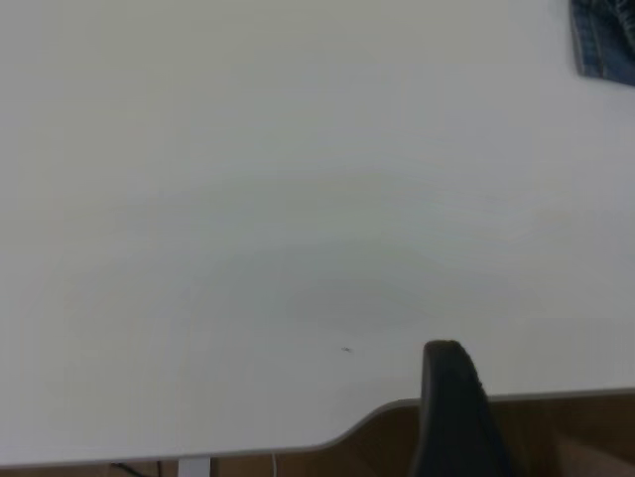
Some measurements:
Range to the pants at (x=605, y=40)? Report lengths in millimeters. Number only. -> 480
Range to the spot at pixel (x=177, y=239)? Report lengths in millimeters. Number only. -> 443
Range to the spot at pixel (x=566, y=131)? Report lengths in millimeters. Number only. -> 466
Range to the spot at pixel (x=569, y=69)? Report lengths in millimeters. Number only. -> 498
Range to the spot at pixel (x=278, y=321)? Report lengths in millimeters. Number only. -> 405
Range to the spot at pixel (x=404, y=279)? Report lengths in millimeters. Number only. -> 417
